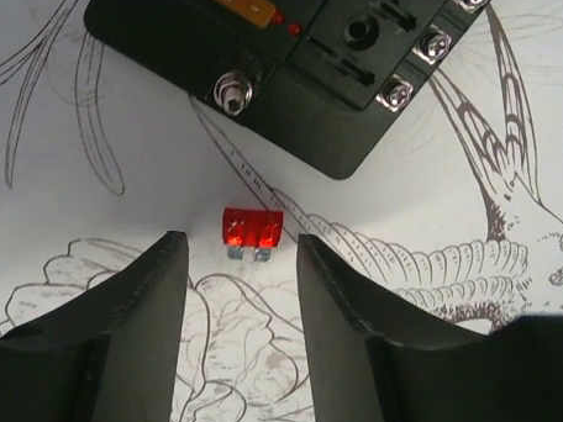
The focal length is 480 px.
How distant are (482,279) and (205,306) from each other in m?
0.097

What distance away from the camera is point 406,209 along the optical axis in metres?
0.157

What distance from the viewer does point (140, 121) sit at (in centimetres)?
13.6

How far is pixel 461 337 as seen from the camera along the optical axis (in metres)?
0.074

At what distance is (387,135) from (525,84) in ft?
0.133

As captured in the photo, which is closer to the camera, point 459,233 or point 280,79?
point 280,79

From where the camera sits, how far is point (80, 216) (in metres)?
0.150

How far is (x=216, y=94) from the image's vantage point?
5.01 inches

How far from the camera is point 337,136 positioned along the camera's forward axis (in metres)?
0.137

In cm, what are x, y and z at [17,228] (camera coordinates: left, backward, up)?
(8.5, -15.0, -0.6)

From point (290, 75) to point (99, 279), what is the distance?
0.095 meters

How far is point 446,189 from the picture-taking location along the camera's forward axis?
0.155 m

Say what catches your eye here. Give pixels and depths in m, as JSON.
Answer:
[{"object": "loose red fuse", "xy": [252, 228], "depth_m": 0.154}, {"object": "fuse box", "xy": [295, 10], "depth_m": 0.105}]

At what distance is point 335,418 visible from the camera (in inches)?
3.59

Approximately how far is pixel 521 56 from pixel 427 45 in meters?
0.033

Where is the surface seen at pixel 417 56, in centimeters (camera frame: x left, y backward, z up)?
(-3.5, -12.6, 4.0)

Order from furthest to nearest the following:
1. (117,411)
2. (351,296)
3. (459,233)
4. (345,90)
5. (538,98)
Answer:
1. (459,233)
2. (538,98)
3. (345,90)
4. (351,296)
5. (117,411)

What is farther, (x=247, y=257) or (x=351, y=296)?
(x=247, y=257)
